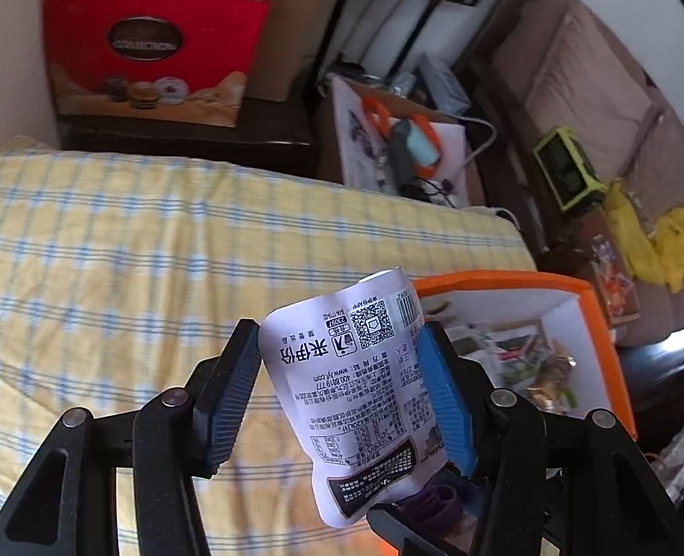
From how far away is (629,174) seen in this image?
0.987 m

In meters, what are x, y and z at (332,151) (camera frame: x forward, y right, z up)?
(0.572, -0.016, 0.211)

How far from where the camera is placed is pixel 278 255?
0.268 m

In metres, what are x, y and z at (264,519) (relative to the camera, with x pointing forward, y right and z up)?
(0.180, -0.046, -0.151)

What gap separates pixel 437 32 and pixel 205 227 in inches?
38.04

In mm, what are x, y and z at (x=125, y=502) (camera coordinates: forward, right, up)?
(151, -125, -137)

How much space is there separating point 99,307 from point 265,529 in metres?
0.177

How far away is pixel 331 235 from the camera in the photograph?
0.968 ft

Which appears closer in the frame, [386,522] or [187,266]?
[386,522]

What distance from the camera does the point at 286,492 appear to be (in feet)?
0.639

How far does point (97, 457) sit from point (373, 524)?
0.107m

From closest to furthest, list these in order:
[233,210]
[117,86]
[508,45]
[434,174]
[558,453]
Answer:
[558,453], [233,210], [117,86], [434,174], [508,45]

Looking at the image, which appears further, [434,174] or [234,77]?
[434,174]

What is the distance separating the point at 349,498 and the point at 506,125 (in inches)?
29.88

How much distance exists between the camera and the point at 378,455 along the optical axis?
118mm

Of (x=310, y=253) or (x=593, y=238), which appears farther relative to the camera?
(x=593, y=238)

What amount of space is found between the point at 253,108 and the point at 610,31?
3.432ft

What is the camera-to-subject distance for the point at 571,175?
1.652 ft

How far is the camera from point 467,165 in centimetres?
74.9

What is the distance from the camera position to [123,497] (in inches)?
5.99

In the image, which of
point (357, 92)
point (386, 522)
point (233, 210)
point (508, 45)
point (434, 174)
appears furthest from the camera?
point (508, 45)

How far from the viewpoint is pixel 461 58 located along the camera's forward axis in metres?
0.858

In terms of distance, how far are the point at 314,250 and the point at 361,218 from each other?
59 mm
